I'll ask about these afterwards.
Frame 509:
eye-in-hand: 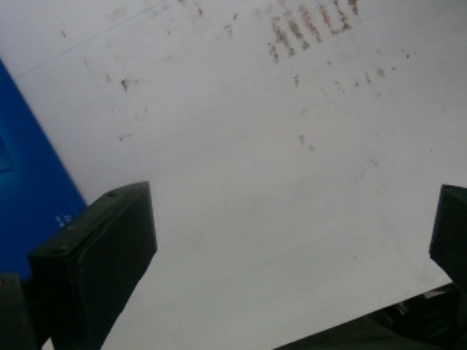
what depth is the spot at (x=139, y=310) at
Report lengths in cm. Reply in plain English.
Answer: About 28.8 centimetres from the camera.
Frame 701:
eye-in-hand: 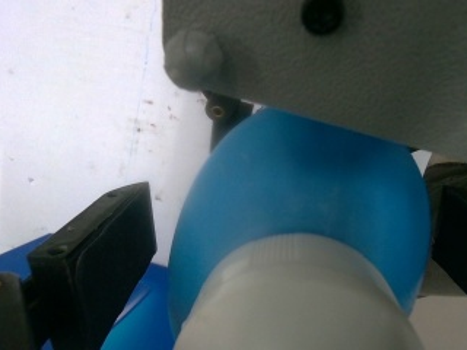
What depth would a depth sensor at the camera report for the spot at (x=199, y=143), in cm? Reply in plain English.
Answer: Estimated at 33.8 centimetres.
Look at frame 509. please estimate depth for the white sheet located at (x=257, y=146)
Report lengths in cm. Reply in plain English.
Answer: Approximately 25.0 centimetres.
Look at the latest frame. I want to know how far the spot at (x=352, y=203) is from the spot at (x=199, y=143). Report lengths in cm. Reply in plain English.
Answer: I get 27.1 centimetres.
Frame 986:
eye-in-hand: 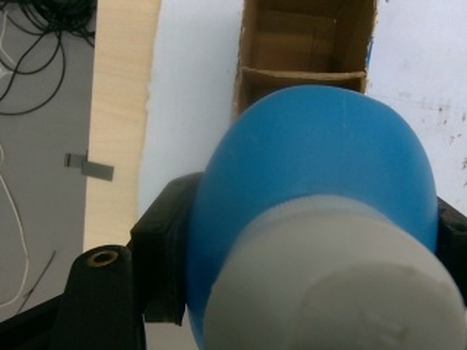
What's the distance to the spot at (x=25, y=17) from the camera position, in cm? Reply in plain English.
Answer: Around 111.6 centimetres.
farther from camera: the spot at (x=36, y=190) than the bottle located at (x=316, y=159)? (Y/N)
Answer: Y.
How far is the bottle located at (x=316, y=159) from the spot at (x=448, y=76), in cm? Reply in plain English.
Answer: approx 41.1 centimetres
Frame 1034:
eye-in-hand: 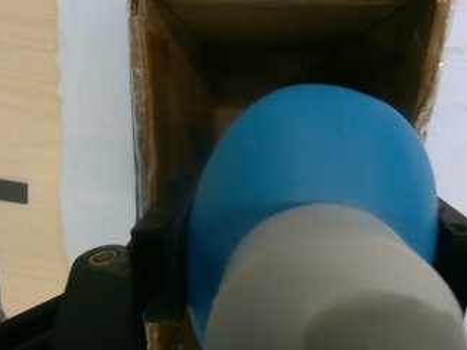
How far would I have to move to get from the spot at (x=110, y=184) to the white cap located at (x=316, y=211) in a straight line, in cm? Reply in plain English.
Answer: The distance is about 26.9 centimetres.
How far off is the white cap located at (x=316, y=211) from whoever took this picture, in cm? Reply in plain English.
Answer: That's 6.2 centimetres.
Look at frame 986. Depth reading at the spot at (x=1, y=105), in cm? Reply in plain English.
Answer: Roughly 117.7 centimetres from the viewpoint.
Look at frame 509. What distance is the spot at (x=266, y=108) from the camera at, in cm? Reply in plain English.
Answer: Around 24.3 centimetres.
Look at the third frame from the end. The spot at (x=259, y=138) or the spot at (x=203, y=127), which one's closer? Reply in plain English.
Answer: Going with the spot at (x=259, y=138).
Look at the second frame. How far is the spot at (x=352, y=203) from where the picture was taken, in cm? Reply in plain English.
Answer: 7.7 centimetres, roughly.
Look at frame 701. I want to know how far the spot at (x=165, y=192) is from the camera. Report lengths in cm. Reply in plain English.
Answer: Roughly 35.6 centimetres.
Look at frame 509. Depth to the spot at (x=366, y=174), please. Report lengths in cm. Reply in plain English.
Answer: 24.3 centimetres from the camera.
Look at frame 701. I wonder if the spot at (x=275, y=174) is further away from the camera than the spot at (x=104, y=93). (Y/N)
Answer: N.
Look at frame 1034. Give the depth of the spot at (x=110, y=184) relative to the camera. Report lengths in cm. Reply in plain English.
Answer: The spot at (x=110, y=184) sits about 29.8 centimetres away.
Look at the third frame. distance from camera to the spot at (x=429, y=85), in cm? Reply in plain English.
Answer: Somewhere near 37.7 centimetres.
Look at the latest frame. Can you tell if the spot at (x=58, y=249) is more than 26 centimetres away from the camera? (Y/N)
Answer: Y.
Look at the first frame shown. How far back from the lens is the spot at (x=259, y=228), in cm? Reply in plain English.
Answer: It's about 26.1 centimetres away.
